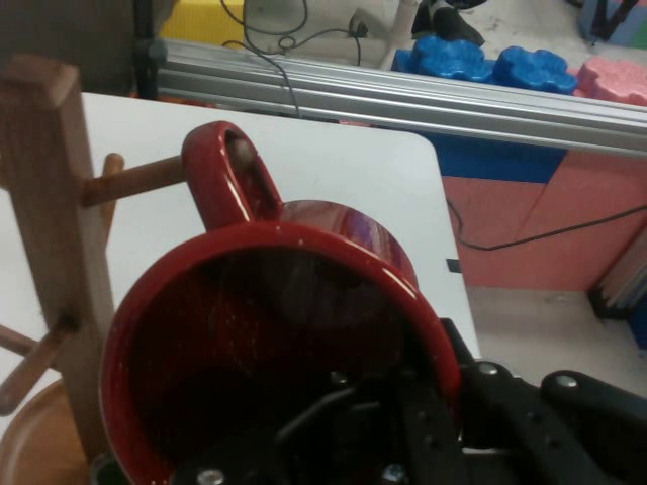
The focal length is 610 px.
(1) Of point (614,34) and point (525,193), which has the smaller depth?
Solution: Point (525,193)
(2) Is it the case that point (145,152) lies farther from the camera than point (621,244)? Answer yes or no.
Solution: No
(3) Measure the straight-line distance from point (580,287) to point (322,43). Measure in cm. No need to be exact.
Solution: 111 centimeters
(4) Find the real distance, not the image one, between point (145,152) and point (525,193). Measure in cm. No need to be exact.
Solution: 76 centimeters
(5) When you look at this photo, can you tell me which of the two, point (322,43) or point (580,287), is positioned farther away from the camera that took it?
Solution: Point (322,43)
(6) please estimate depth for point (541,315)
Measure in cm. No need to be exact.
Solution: 137 centimeters
